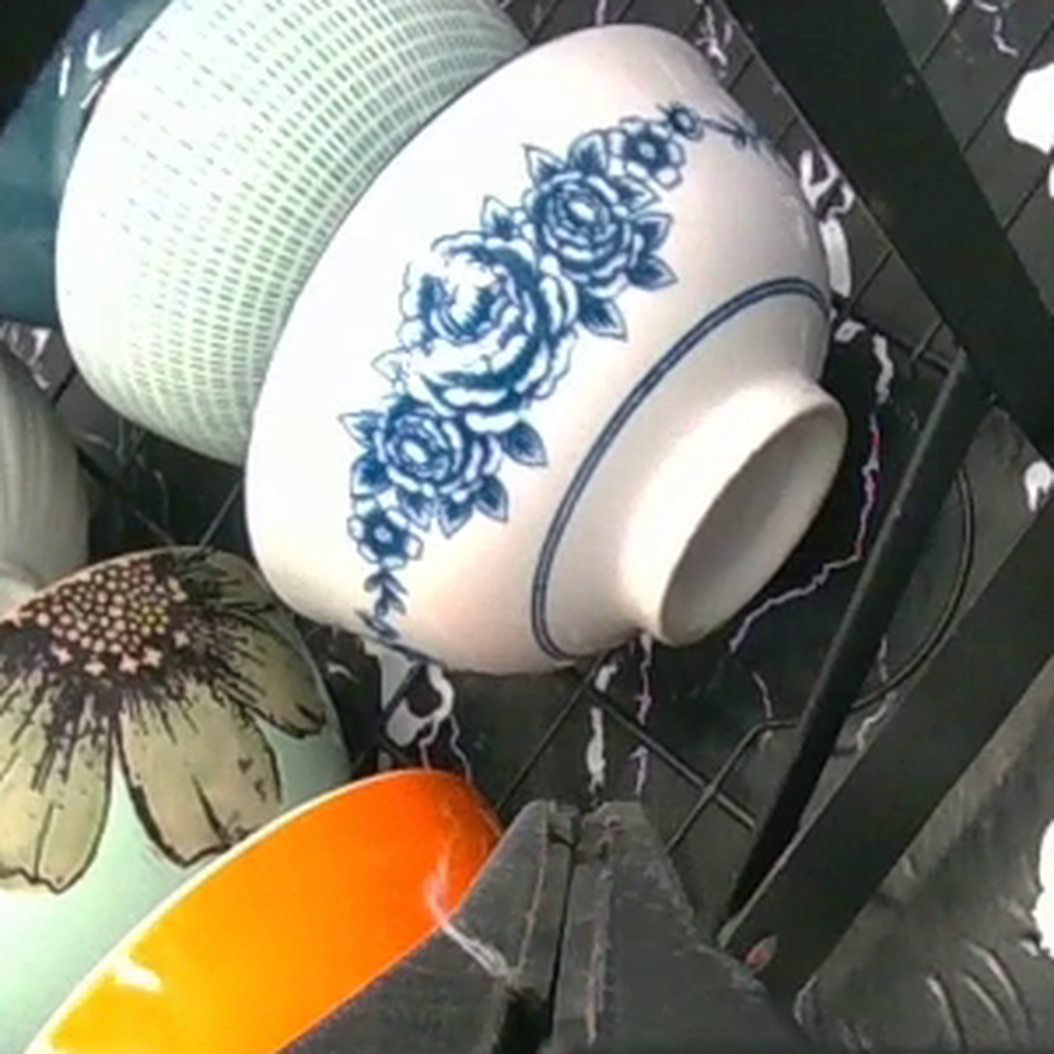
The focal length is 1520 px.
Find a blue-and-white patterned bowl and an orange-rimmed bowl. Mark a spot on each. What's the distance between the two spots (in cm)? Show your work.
Blue-and-white patterned bowl: pixel (548, 421), depth ~ 21.9 cm
Orange-rimmed bowl: pixel (330, 894), depth ~ 23.1 cm
Offset across the image ~ 7.8 cm
Depth offset = 23.1 - 21.9 = 1.2 cm
Distance = sqrt(offset across the image**2 + depth offset**2) = sqrt(7.8**2 + 1.2**2) = 7.9 cm
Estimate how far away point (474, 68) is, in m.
0.259
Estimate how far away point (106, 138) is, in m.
0.252
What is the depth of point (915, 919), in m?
0.290
